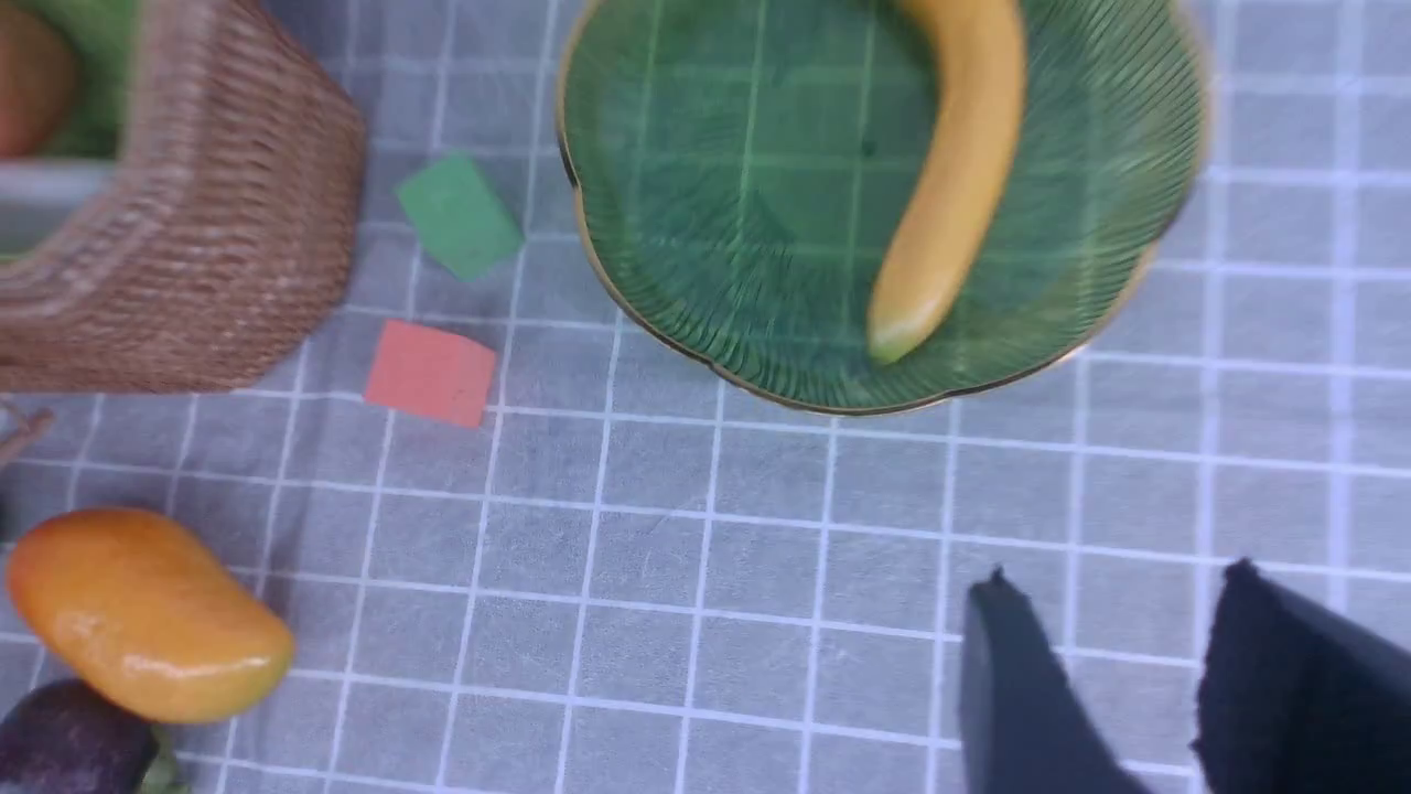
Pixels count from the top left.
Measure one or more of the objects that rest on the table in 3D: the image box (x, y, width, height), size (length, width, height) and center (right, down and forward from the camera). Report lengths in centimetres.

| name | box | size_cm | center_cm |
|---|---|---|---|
| orange mango | [7, 508, 287, 215] | [10.8, 5.9, 6.0] | [-21.8, 8.8, 41.5] |
| red block | [365, 320, 131, 108] | [4.0, 3.6, 3.7] | [-11.3, -0.7, 42.9] |
| green block | [396, 155, 128, 126] | [4.2, 3.7, 3.4] | [-10.4, -7.7, 44.4] |

